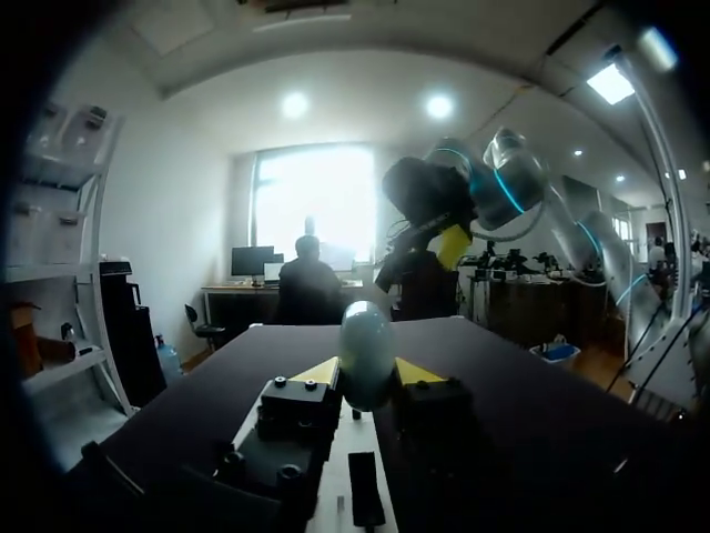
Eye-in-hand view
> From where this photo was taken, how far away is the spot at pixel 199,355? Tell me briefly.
The z-distance from the camera to the spot at pixel 199,355 is 1897 mm.
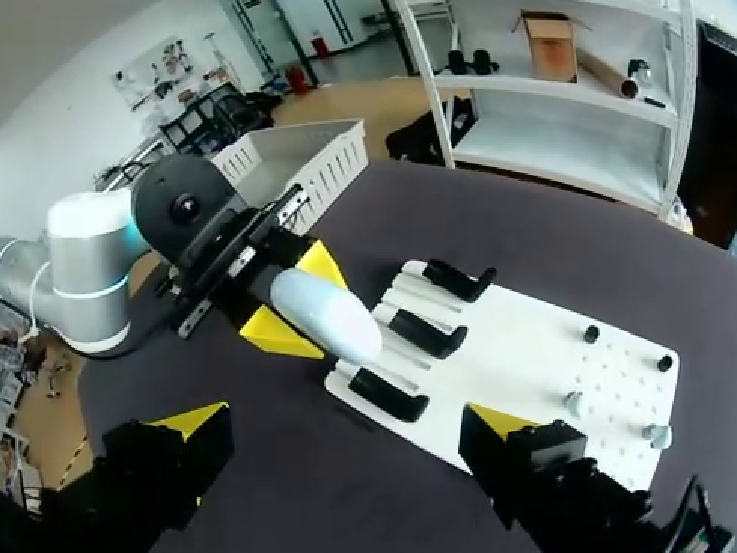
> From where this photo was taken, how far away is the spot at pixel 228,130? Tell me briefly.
The z-distance from the camera to the spot at pixel 228,130 is 2236 mm.
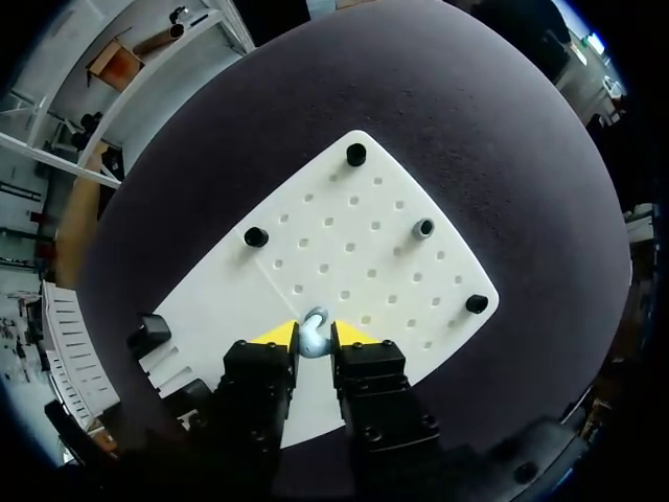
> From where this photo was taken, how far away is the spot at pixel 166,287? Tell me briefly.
The z-distance from the camera to the spot at pixel 166,287 is 156 mm.
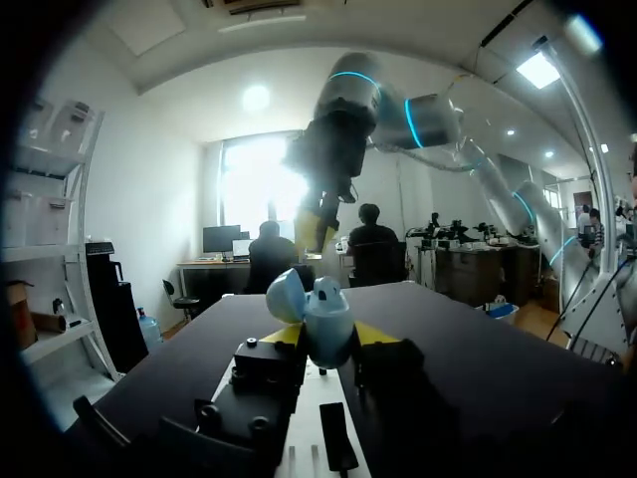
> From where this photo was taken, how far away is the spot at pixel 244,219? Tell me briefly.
The z-distance from the camera to the spot at pixel 244,219 is 2762 mm.
